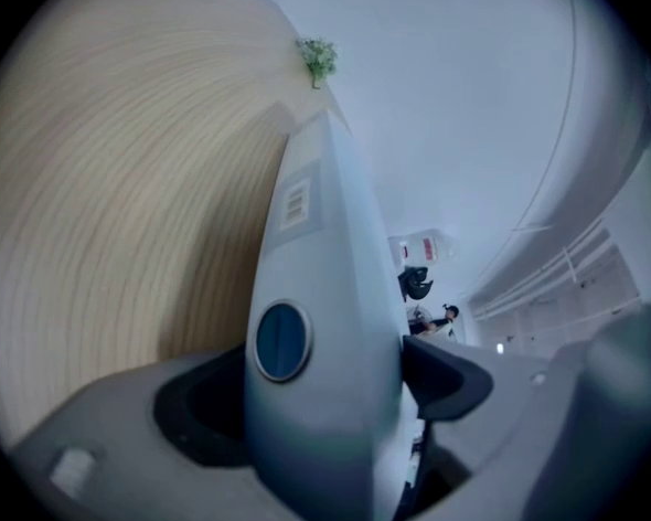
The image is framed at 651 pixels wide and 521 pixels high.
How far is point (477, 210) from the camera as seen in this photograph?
42.54 inches

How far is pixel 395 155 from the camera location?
79.0cm

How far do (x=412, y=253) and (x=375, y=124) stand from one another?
43.75 inches

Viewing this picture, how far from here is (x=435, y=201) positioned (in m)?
1.054

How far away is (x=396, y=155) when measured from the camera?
0.790m

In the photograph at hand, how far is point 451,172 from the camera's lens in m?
0.833

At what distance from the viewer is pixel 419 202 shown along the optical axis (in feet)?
3.535

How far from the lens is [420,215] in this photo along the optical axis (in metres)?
1.195

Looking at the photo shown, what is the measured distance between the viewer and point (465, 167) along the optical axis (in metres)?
0.783

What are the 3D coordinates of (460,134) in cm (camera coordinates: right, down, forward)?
(72.3, -67.9, 61.5)

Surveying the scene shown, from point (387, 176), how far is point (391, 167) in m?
0.063

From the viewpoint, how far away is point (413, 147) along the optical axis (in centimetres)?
73.7

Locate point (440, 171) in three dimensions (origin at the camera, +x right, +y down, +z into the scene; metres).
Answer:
(0.713, -0.552, 0.841)

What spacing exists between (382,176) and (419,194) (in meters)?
0.326

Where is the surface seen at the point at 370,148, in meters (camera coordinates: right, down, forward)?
(0.236, -0.595, 0.772)
